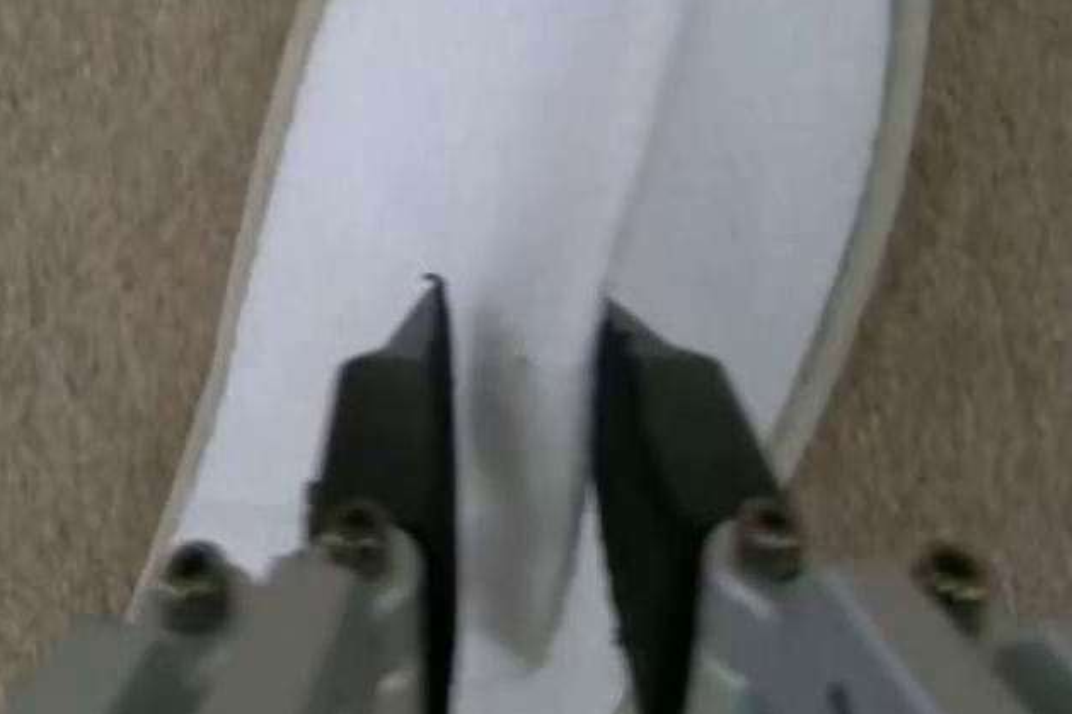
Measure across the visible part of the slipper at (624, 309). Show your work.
Real size ≈ 12.3 cm
Endpoints: (245, 205), (838, 369)
Size in pixels = √((838 - 245)² + (369 - 205)²) = 615 px
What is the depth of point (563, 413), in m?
0.128
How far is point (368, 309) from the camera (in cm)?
15.8
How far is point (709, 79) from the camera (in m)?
0.145
